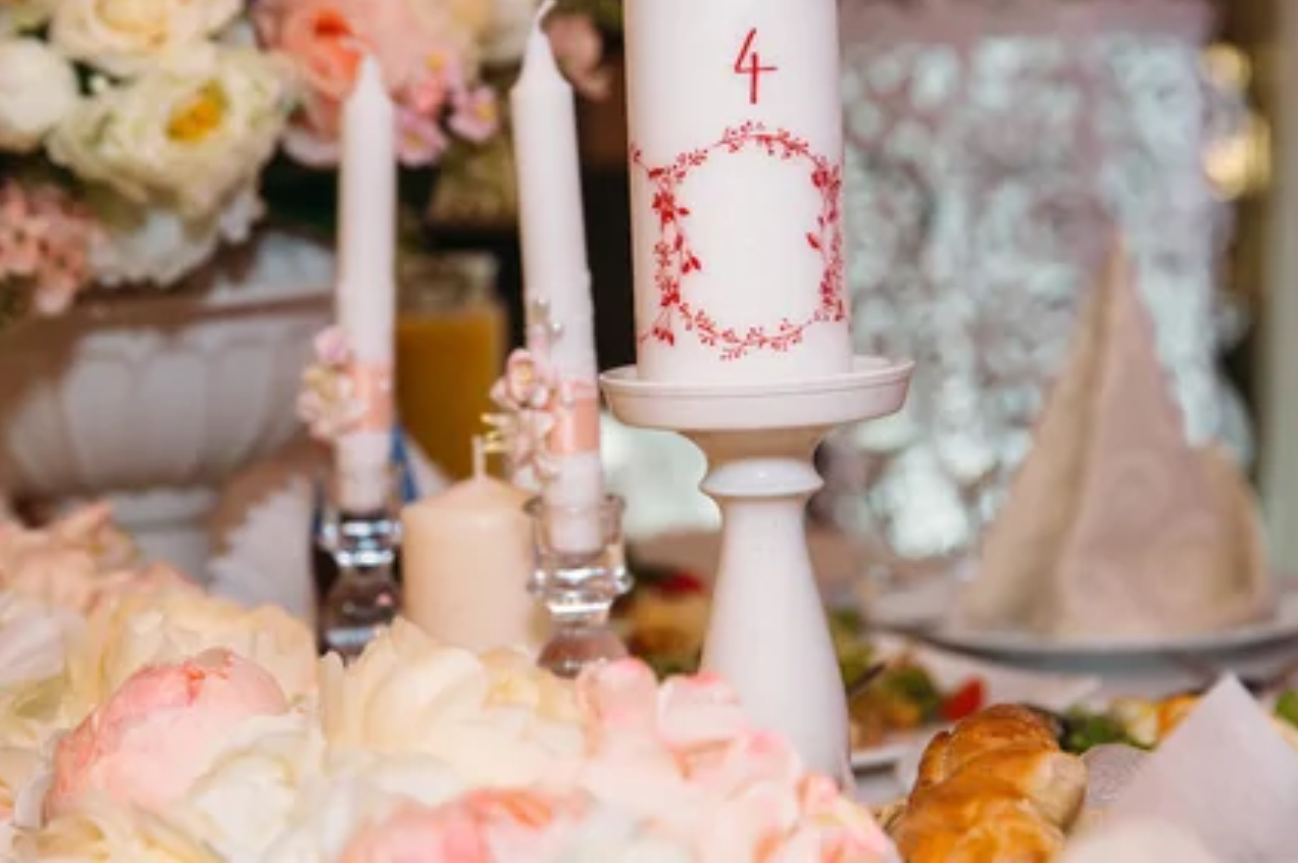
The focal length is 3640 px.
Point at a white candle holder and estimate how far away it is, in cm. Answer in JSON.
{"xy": [769, 534], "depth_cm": 124.1}
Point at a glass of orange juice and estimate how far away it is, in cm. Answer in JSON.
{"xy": [448, 353], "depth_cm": 198.8}
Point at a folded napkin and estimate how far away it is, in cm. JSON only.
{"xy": [1118, 503], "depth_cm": 176.5}
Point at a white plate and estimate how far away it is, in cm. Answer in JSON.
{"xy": [1216, 644], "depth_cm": 172.5}
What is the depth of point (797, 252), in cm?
124.0
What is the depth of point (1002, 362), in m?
2.43
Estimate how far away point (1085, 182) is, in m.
2.48
